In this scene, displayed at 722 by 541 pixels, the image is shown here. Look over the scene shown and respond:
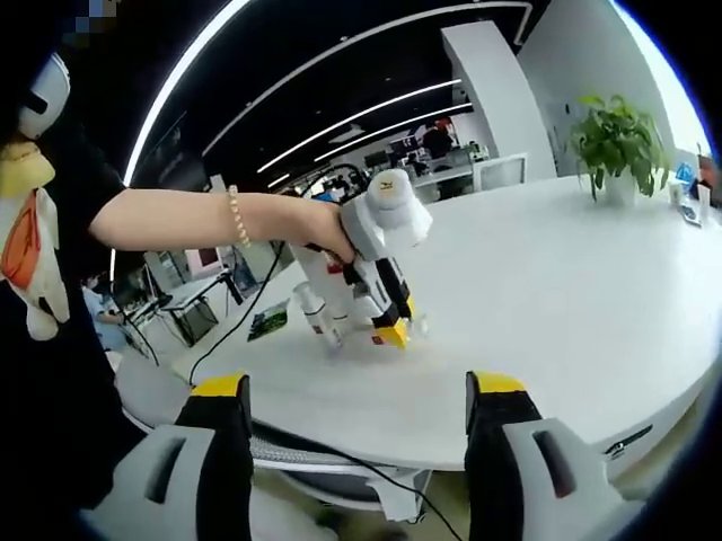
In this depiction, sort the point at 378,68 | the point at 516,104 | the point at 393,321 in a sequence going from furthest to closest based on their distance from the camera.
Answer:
the point at 378,68, the point at 516,104, the point at 393,321

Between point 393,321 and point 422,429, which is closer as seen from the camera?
point 422,429

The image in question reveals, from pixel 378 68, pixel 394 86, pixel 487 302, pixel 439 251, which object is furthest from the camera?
pixel 394 86

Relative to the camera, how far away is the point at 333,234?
22.8cm

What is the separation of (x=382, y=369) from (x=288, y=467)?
0.187m

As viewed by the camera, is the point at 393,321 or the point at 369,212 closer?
the point at 369,212

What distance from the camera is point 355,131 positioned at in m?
5.509

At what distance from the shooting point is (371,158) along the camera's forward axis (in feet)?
18.275

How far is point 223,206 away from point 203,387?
0.170m

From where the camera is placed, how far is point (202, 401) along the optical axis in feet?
0.233

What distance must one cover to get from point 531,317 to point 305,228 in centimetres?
30.6

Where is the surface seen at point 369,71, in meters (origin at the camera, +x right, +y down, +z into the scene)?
(0.183, -3.158, 2.788)

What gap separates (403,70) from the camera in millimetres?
2930

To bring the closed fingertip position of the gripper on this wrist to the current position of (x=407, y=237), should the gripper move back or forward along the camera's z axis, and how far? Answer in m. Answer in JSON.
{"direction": "forward", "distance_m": 0.081}

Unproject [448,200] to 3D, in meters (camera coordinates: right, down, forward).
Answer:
(0.451, -0.353, 1.093)

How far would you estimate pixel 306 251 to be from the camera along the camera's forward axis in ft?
1.202

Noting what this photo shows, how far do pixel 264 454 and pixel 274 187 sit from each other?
20.661ft

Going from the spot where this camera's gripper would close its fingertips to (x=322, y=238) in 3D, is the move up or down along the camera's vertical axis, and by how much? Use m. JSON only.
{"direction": "up", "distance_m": 0.087}

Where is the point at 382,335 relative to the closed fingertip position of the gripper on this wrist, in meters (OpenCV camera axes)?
(0.018, 0.021, 0.147)

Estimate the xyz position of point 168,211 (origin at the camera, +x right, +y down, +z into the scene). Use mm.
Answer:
(-176, -55, 165)

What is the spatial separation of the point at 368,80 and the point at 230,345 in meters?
4.302

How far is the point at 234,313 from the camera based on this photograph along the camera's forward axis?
75.2 cm

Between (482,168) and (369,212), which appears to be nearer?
(369,212)

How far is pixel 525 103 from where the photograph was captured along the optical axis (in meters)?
1.687

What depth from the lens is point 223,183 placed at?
4.709 m

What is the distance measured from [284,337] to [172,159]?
2.716ft

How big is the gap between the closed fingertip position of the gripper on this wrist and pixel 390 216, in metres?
0.124
